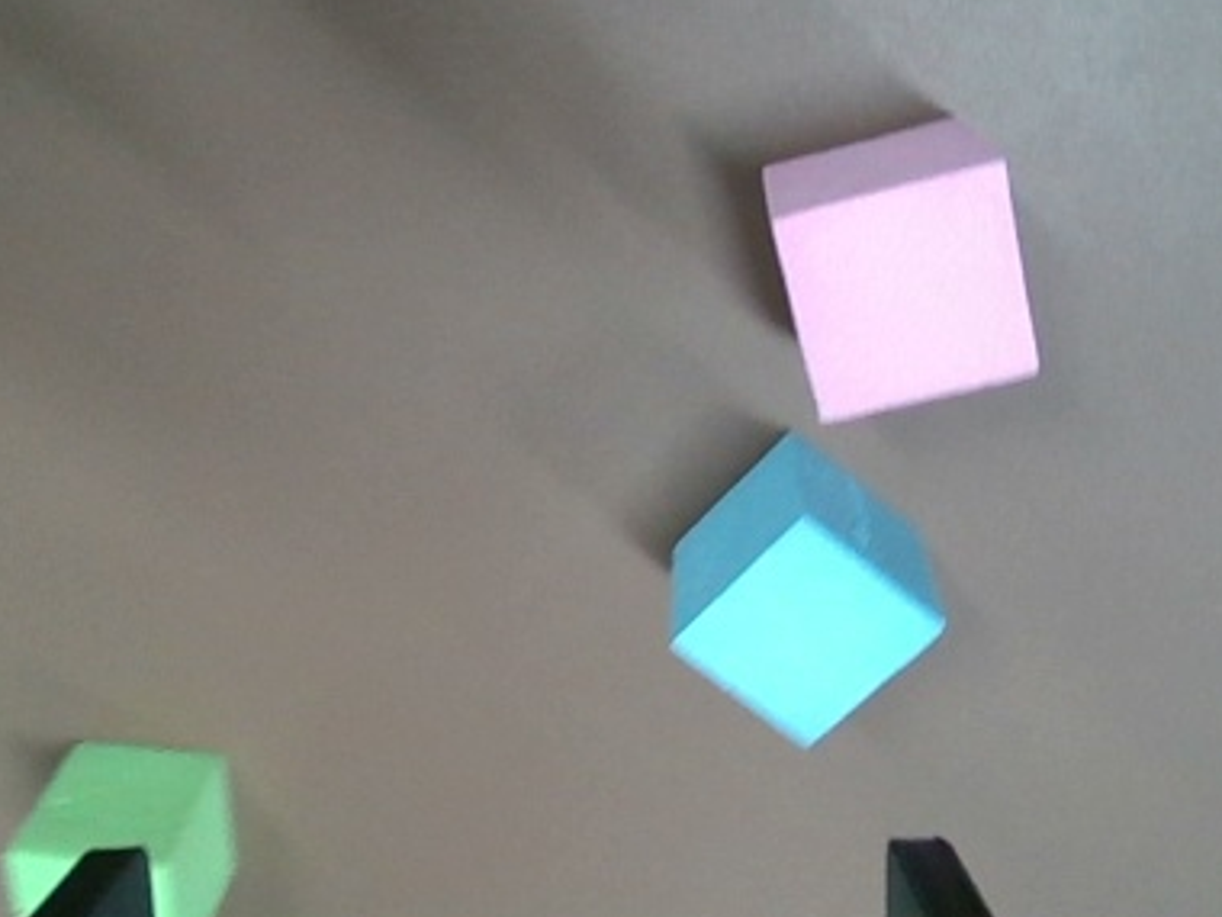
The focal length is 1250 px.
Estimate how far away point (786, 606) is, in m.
0.373
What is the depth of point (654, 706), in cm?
46.3
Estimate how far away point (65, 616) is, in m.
0.471
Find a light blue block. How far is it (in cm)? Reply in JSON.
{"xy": [802, 590], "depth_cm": 37.0}
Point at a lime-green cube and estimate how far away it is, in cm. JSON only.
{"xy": [117, 793], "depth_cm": 47.5}
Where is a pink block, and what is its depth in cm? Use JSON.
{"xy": [895, 230], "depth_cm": 31.9}
